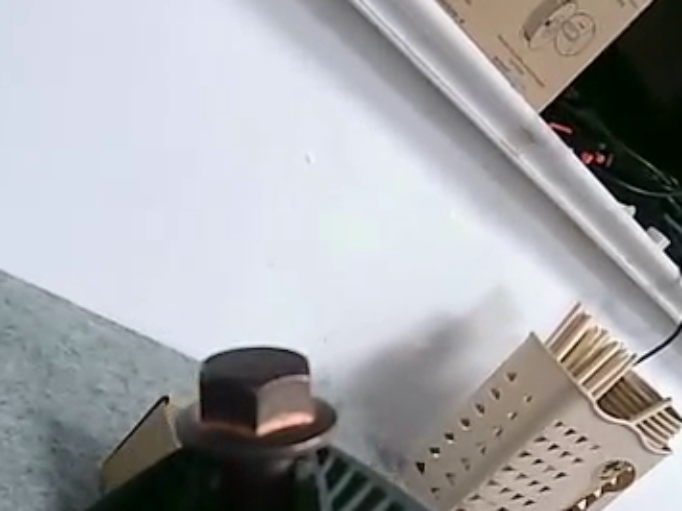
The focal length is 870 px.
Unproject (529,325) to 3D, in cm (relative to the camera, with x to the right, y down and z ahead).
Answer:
(15.0, 5.6, 70.2)

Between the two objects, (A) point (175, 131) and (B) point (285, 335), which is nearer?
(A) point (175, 131)

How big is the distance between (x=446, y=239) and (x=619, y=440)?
0.201m

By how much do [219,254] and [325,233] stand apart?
0.072 meters

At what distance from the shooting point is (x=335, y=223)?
564 millimetres

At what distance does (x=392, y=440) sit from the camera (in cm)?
69.9

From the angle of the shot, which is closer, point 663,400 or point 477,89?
point 477,89

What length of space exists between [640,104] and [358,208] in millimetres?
404

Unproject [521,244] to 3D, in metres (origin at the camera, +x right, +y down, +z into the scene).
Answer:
(0.132, -0.007, 0.648)

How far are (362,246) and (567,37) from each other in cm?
18.7

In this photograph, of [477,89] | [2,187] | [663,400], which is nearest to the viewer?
[2,187]

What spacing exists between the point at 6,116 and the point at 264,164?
0.485 feet

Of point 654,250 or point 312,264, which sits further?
point 654,250

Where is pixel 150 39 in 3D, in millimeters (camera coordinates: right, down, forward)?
(-98, -110, 450)

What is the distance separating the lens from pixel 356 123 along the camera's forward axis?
1.744 ft

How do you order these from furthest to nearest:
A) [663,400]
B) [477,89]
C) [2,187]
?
[663,400]
[477,89]
[2,187]

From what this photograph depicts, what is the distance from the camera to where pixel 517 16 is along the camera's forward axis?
56.4cm

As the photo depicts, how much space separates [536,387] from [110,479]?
34.1cm

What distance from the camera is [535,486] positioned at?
2.084ft

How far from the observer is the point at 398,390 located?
2.216 feet

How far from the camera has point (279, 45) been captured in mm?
484

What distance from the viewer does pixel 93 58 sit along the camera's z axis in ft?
1.447

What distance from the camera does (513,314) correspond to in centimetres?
68.6
